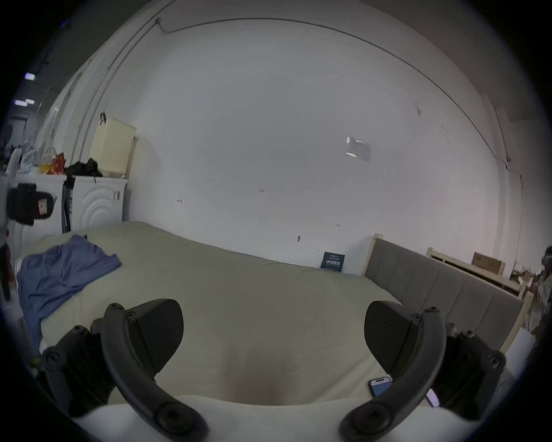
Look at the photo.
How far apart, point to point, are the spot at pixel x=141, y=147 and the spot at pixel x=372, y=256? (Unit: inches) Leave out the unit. 87.6
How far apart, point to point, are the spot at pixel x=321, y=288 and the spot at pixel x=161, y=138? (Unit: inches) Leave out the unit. 66.2
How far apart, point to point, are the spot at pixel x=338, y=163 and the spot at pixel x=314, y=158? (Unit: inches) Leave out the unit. 7.6
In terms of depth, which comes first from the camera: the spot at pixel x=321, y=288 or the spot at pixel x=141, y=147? spot at pixel x=321, y=288
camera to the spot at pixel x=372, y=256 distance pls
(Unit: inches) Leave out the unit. 42.2
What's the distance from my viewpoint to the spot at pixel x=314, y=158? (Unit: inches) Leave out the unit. 43.8
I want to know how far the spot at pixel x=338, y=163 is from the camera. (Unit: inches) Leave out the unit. 43.9
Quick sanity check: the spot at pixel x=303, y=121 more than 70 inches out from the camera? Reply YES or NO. NO
